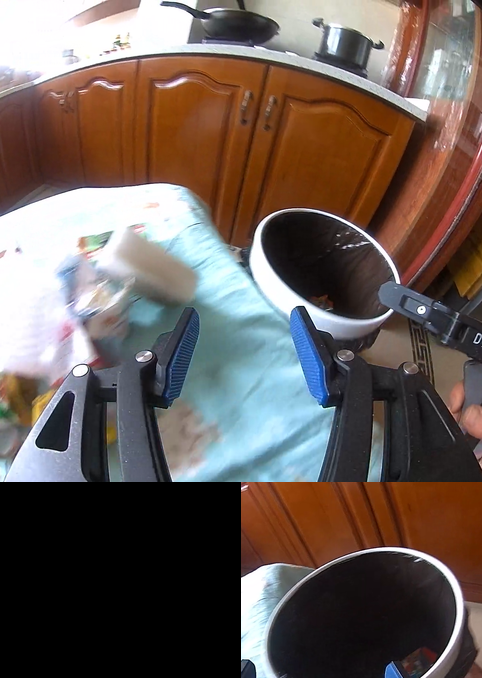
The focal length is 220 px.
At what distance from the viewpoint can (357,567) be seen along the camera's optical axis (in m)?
0.281

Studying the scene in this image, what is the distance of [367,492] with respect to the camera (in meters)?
0.613

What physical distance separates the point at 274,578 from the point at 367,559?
0.577 ft

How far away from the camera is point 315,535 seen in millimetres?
840

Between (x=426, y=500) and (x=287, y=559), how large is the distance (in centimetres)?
73.8

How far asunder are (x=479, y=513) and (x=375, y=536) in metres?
0.344

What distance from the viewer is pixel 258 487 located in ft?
2.506

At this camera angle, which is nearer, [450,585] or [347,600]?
[450,585]

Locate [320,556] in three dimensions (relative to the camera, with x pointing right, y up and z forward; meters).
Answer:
(-0.172, 0.100, 0.920)

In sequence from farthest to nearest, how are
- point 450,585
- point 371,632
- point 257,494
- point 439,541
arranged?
point 257,494 > point 439,541 > point 371,632 > point 450,585

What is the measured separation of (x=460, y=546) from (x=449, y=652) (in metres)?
0.533

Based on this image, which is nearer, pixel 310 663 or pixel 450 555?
pixel 310 663

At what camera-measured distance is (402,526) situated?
25.58 inches

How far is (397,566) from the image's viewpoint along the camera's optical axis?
10.45 inches

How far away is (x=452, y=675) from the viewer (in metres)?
0.153

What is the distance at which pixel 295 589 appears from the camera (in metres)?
0.259

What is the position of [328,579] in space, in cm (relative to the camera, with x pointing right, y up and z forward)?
(-4.1, 0.1, 27.9)

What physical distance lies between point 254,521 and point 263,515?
0.093 metres

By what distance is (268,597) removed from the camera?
307 mm

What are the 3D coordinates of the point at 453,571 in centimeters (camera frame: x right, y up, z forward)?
(30.0, 3.3, 66.6)

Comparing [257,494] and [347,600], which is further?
[257,494]

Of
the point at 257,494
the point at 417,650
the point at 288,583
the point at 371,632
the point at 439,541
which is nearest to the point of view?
the point at 417,650

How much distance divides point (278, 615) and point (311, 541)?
0.681 m
